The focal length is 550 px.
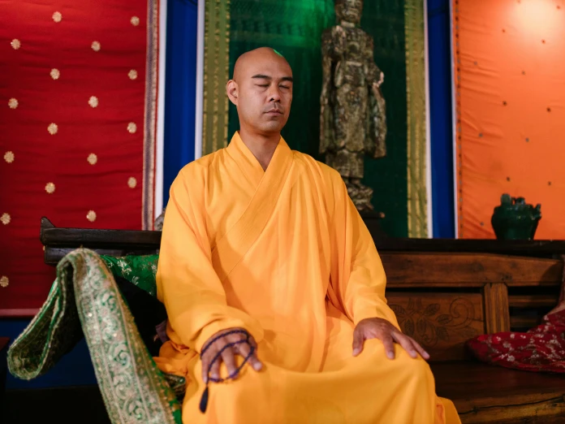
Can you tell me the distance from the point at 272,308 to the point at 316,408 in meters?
0.39

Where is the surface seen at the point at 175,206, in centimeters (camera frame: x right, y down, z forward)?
(-35, -2, 182)

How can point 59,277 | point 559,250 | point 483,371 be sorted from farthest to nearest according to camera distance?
point 559,250 > point 483,371 > point 59,277

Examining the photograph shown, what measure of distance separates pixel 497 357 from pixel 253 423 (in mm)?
1624

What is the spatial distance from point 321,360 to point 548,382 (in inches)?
43.6

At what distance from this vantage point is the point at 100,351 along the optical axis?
1.45m

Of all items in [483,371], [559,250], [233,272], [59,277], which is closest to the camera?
[59,277]

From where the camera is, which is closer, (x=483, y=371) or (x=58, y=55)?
(x=483, y=371)

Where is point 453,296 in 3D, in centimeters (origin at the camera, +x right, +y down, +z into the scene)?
(87, 43, 277)

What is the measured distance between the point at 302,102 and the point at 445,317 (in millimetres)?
1767

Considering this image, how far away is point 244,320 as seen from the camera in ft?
5.17

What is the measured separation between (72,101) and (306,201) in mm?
1985

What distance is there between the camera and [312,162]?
2057 millimetres

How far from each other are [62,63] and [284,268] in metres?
2.22

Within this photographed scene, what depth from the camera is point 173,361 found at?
1634mm

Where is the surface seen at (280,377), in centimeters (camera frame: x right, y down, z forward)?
(-1, 42, 141)

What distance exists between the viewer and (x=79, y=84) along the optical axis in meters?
3.27

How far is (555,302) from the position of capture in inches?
117

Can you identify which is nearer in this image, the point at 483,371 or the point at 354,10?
the point at 483,371

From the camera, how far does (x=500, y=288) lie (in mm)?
2842

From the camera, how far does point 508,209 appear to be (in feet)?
11.0

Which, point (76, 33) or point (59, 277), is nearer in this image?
point (59, 277)

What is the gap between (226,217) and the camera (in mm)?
1828
